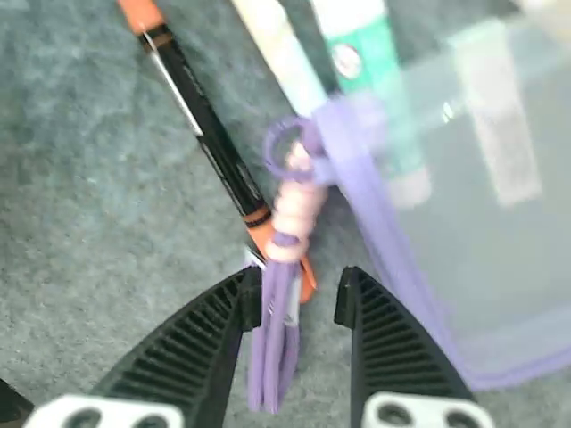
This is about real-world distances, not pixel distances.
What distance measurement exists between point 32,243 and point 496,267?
19.9 centimetres

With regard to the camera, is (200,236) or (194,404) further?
(200,236)

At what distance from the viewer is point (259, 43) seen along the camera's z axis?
0.418ft

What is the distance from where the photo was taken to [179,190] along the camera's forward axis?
15.9cm

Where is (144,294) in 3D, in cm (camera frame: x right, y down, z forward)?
(-6.8, 3.6, 18.4)

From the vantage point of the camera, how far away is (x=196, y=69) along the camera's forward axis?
0.456 feet

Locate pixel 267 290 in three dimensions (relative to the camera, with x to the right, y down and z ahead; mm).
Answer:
(-11, 30, 161)

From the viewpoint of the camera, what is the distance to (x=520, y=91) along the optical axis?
5.54 inches

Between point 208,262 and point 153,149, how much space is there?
0.175 ft

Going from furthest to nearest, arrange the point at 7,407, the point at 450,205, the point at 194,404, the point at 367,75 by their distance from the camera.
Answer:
1. the point at 7,407
2. the point at 450,205
3. the point at 367,75
4. the point at 194,404

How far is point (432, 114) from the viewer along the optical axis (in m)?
0.14

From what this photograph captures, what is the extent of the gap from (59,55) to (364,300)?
129 millimetres

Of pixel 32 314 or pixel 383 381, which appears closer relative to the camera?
pixel 383 381

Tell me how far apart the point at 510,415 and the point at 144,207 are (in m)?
0.22

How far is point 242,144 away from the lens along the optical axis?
0.494 feet

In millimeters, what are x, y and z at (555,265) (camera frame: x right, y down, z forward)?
(111, 22, 172)

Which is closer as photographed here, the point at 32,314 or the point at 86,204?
the point at 86,204

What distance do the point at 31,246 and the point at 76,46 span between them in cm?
8.9

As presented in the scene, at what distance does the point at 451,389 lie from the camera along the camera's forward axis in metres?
0.08

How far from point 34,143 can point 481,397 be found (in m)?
0.24

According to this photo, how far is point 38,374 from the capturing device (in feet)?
0.69

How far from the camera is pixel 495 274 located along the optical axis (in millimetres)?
175

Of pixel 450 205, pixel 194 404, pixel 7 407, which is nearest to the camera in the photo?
pixel 194 404
